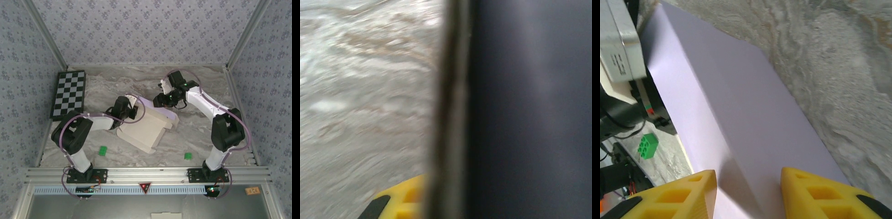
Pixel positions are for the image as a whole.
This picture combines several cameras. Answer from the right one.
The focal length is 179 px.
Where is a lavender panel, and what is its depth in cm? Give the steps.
Location: (736, 105)
Edges: (655, 9), (782, 201)
Size in pixels = √((782 - 655)² + (201 - 9)²) = 230 px
Physical size ≈ 14.1 cm
Depth = focal length · physical size / size in pixels = 179 · 14.1 / 230 = 11.0 cm
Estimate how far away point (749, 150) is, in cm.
9.9
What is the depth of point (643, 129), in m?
0.419
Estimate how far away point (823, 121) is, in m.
0.198
